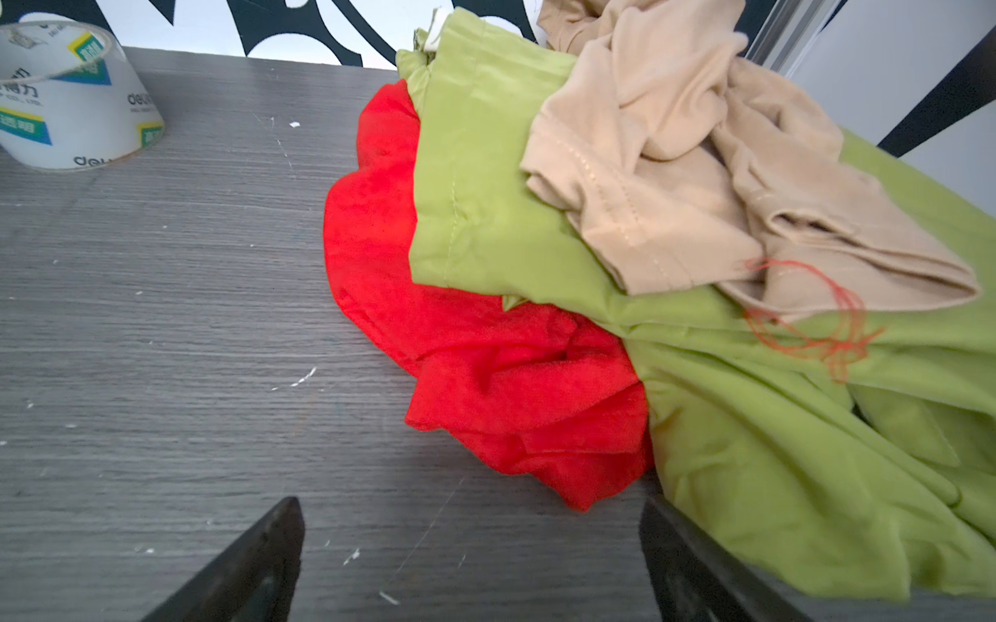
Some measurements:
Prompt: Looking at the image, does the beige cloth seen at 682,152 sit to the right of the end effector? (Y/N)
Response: Y

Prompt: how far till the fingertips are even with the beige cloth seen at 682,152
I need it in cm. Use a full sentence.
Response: The along-axis distance from the fingertips to the beige cloth seen at 682,152 works out to 10.1 centimeters.

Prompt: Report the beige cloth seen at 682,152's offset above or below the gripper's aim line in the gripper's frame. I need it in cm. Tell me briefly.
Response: Shift 7.8 centimeters up.

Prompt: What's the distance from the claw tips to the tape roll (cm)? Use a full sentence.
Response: Right now, the tape roll is 31.1 centimeters from the gripper tips.

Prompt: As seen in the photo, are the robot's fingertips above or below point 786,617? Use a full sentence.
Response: In the photo, the robot's fingertips are above point 786,617.

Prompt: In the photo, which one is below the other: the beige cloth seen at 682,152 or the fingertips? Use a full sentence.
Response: In the photo, the fingertips are below the beige cloth seen at 682,152.

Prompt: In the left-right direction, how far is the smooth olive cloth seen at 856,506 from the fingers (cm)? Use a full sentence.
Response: The side offset from the fingertips to the smooth olive cloth seen at 856,506 works out to 10.7 centimeters right.

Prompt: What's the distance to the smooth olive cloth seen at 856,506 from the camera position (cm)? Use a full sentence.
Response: The smooth olive cloth seen at 856,506 has a depth from the camera of 9.7 centimeters.

